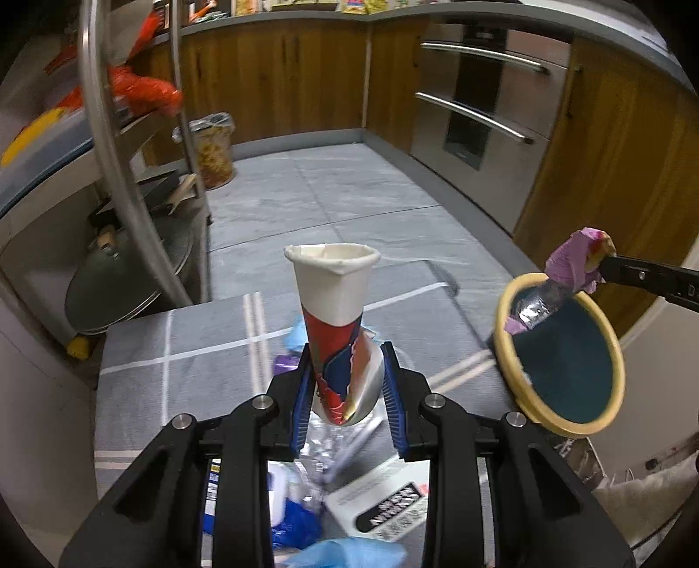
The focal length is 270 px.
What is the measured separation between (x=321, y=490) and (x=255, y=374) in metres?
0.141

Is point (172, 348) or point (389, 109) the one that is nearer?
point (172, 348)

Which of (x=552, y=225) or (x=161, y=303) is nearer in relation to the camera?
(x=161, y=303)

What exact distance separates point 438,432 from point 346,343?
0.038 meters

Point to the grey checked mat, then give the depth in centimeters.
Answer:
[175,350], 27.6 centimeters

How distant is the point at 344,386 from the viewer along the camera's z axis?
0.290 ft

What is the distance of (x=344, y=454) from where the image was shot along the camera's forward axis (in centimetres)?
21.9

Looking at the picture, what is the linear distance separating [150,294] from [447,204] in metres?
0.951

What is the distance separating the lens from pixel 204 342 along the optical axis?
0.945ft

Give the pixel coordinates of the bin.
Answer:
[564,354]

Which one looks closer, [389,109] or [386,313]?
[386,313]

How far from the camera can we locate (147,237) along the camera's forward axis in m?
0.264

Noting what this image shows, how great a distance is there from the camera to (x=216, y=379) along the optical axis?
26.0 cm

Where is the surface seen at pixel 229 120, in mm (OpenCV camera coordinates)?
(-486, -689, 881)

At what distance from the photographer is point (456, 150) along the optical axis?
2.534 feet

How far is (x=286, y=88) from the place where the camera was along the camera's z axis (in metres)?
1.019

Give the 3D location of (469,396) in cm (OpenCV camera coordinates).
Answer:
(13.4, 12.0, 25.5)

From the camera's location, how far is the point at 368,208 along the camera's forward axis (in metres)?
0.915

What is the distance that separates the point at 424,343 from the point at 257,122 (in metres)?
1.307
